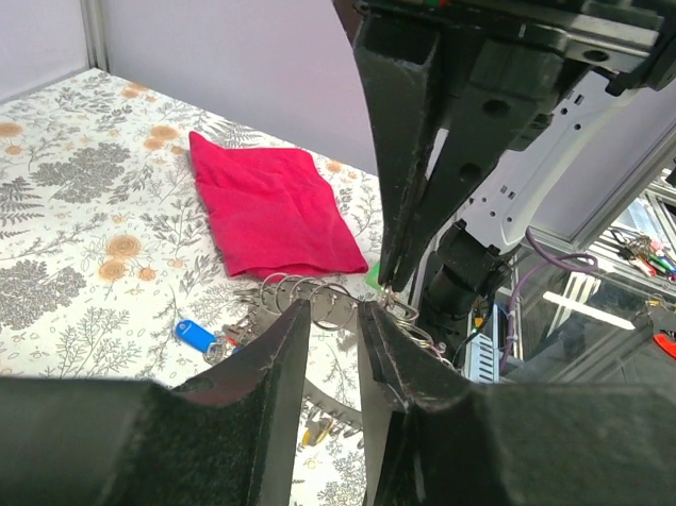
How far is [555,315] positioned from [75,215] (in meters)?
0.707

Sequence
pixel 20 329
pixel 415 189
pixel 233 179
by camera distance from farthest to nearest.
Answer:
pixel 233 179
pixel 20 329
pixel 415 189

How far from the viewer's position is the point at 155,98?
0.792 metres

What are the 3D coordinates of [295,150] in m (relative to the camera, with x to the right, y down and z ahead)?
(-0.076, -0.184, 0.745)

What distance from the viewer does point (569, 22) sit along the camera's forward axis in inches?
3.80

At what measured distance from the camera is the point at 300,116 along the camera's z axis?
0.809 m

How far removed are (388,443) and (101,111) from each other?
2.700 ft

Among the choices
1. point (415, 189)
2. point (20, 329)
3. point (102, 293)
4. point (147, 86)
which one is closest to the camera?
point (415, 189)

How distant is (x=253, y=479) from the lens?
6.5cm

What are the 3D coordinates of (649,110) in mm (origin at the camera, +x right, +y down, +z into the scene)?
(487, -224, 638)

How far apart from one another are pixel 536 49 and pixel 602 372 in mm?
625

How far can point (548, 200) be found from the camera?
0.776 metres

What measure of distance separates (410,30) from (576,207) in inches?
31.30

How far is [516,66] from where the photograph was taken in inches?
3.81

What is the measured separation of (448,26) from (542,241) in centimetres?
77.1

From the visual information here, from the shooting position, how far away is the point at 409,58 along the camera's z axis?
10.2 cm

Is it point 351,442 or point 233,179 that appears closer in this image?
point 351,442

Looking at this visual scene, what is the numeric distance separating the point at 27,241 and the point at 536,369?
662 millimetres

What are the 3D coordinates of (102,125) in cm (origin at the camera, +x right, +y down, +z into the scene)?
(-39.1, -21.1, 68.5)

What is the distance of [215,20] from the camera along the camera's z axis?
743 mm

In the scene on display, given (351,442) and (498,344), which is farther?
(498,344)

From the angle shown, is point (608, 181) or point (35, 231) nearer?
point (35, 231)

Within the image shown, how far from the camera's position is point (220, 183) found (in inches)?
24.76
